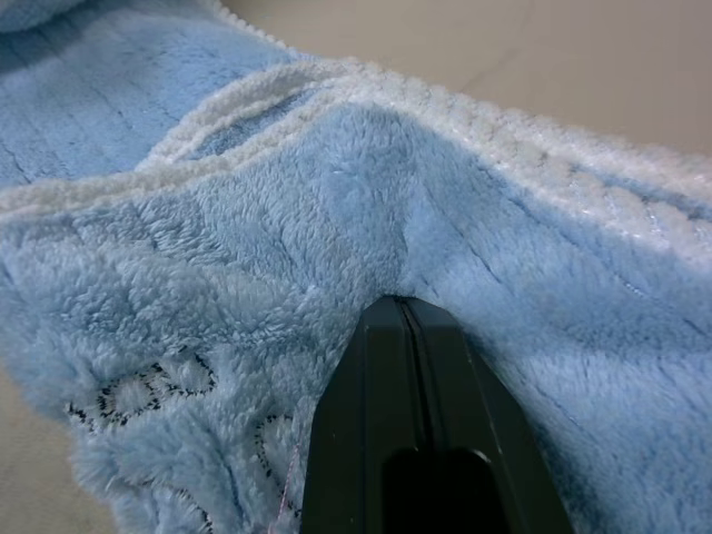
For the spot at pixel <441, 156> and the spot at pixel <343, 389>, whose distance to the camera is larger? Answer in a sentence. -> Of the two, the spot at pixel <441, 156> and the spot at pixel <343, 389>, the farther is the spot at pixel <441, 156>.
So how far away from us is the spot at pixel <506, 290> in this picture? Answer in a sentence. -> The spot at pixel <506, 290> is at a depth of 8.3 cm.
how far away is the spot at pixel <626, 268> from the spot at pixel <343, 389>
Answer in a sentence. -> The real-world distance between the spot at pixel <343, 389> and the spot at pixel <626, 268> is approximately 5.2 cm.
The spot at pixel <234, 465>: more than 6 cm from the lens or not? Answer yes or no. -> Yes
Estimate how far from the lens the spot at pixel <626, 268> is. Answer in a sentence. -> Relative to the camera, the spot at pixel <626, 268> sits at a depth of 7.4 cm.
Please report the distance between the lens and the spot at pixel <338, 394>. Answer in a sentence. -> The z-distance from the camera to the spot at pixel <338, 394> is 6.7 cm.
Estimate how far the spot at pixel <506, 290> lies from the spot at pixel <234, 465> in the physical scene. Answer in a sentence. -> From the spot at pixel <234, 465> to the spot at pixel <506, 290> it is 5.7 cm.
I'm wondering how far the spot at pixel <441, 156> is from the spot at pixel <338, 394>. Answer in a sentence. -> The real-world distance between the spot at pixel <338, 394> and the spot at pixel <441, 156> is approximately 5.7 cm.
